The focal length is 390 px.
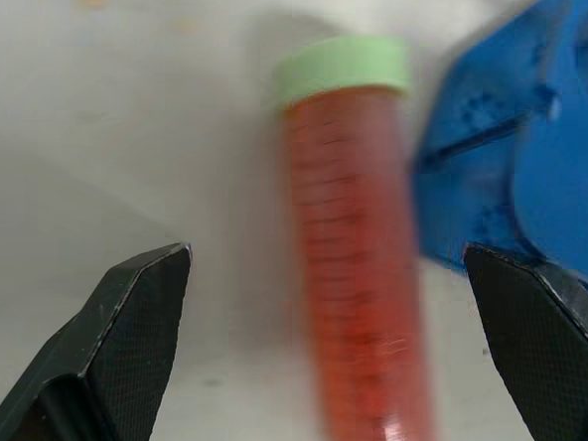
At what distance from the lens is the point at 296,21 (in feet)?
0.380

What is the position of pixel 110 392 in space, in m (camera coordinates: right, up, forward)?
(-0.029, -0.027, 0.061)

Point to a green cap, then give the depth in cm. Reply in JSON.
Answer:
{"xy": [344, 66], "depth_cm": 9.5}

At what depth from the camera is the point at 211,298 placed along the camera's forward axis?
10.6 cm

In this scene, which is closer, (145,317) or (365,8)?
(145,317)

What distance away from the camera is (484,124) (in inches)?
4.21

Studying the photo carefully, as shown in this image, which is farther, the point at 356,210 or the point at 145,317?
the point at 356,210

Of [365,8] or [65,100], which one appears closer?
[65,100]

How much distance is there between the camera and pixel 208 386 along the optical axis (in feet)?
0.337

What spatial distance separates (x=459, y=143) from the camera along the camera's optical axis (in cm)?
11.4

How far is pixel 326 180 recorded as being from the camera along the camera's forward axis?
0.316ft

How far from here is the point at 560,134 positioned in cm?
8.9

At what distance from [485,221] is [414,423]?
0.056 meters

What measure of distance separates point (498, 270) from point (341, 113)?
0.050 m

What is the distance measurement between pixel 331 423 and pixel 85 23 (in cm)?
12.4

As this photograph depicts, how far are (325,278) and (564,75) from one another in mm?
74

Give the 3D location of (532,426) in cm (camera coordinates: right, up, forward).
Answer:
(4.4, -3.8, 7.1)

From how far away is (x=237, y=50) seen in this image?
111 millimetres
